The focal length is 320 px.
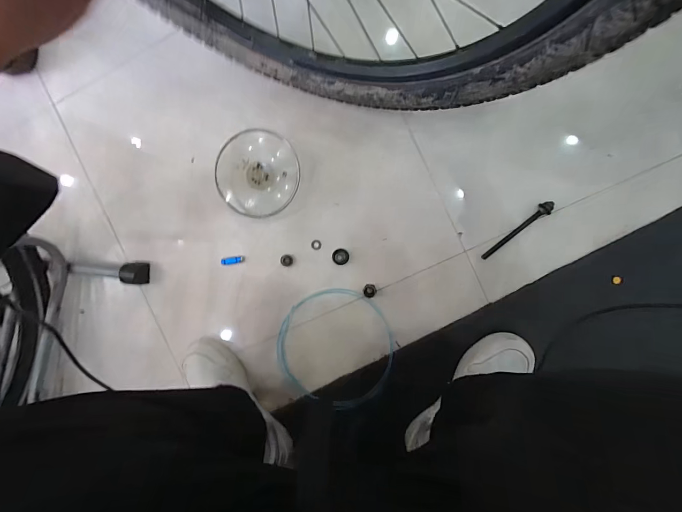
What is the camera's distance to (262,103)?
587 mm

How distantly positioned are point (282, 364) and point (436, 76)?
54.2 centimetres

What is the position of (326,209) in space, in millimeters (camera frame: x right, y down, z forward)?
(-28, -88, 600)

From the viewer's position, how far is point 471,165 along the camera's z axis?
57.3 centimetres

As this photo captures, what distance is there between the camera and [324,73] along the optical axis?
0.52 meters

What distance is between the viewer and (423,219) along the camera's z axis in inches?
22.71

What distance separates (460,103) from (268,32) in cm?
30.7

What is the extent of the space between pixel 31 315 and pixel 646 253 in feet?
3.61

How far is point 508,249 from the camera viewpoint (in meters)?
0.57

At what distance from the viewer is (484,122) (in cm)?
56.4

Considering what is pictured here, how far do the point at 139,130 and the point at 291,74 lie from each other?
0.34 metres

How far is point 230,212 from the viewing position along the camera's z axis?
0.61 m

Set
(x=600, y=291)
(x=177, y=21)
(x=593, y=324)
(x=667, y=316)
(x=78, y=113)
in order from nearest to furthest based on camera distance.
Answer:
(x=667, y=316)
(x=593, y=324)
(x=177, y=21)
(x=600, y=291)
(x=78, y=113)

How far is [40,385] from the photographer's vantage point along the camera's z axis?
594 mm

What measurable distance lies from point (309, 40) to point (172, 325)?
574 millimetres

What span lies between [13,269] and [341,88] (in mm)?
659

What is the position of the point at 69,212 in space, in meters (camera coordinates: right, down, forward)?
(-0.558, -0.089, 0.660)

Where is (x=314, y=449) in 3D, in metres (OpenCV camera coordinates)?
(-0.047, 0.346, 0.575)

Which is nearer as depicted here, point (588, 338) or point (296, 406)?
point (588, 338)

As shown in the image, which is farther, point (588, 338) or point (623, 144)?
point (623, 144)

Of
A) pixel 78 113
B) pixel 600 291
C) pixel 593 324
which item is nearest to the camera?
pixel 593 324

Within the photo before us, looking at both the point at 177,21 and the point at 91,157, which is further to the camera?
the point at 91,157

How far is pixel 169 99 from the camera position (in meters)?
0.62
